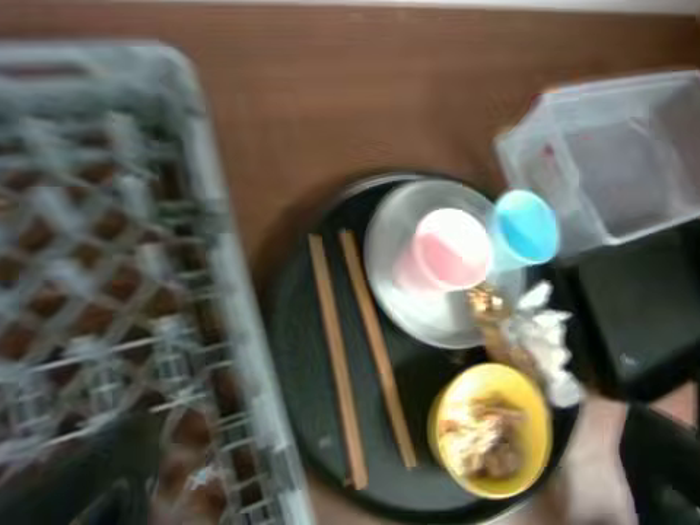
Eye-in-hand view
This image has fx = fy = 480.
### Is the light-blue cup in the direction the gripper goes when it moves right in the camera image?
yes

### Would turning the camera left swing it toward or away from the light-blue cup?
away from

